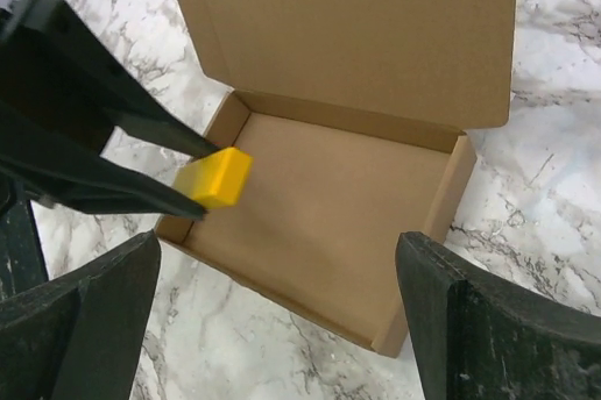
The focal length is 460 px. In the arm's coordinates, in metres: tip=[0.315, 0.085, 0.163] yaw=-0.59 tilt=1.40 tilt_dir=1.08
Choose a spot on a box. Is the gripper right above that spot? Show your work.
Box: at (354, 21)
Spot straight below the gripper: (392, 310)
Gap right in the picture ≈ 0.014 m, after correcting for the viewing angle (in raw pixels, the point is left of the landing spot)
Gap up in the picture ≈ 0.148 m
Picture right, in the arm's axes = (cos(yaw), sin(yaw)) = (cos(-0.59), sin(-0.59)) = (0.831, -0.556)
Picture up, in the arm's axes = (-sin(yaw), cos(yaw)) = (0.556, 0.831)
Move = gap right × picture right + gap up × picture up = 0.014 × (0.831, -0.556) + 0.148 × (0.556, 0.831) = (0.094, 0.115) m
Target = tip + move = (0.315, 0.085) + (0.094, 0.115) = (0.409, 0.200) m
Length of the move = √(0.094² + 0.115²) = 0.149 m
Lined up (within 0.02 m)? 0.149 ≥ 0.02, so no
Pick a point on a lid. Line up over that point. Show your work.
Lid: at (340, 4)
Spot straight below the gripper: (392, 310)
Gap right in the picture ≈ 0.010 m, after correcting for the viewing angle (in raw pixels, the point is left of the landing spot)
Gap up in the picture ≈ 0.156 m
Picture right, in the arm's axes = (cos(yaw), sin(yaw)) = (cos(-0.59), sin(-0.59)) = (0.831, -0.556)
Picture up, in the arm's axes = (-sin(yaw), cos(yaw)) = (0.556, 0.831)
Move = gap right × picture right + gap up × picture up = 0.010 × (0.831, -0.556) + 0.156 × (0.556, 0.831) = (0.095, 0.124) m
Target = tip + move = (0.315, 0.085) + (0.095, 0.124) = (0.410, 0.209) m
Length of the move = √(0.095² + 0.124²) = 0.156 m
Already lined up (within 0.02 m)? 0.156 ≥ 0.02, so no
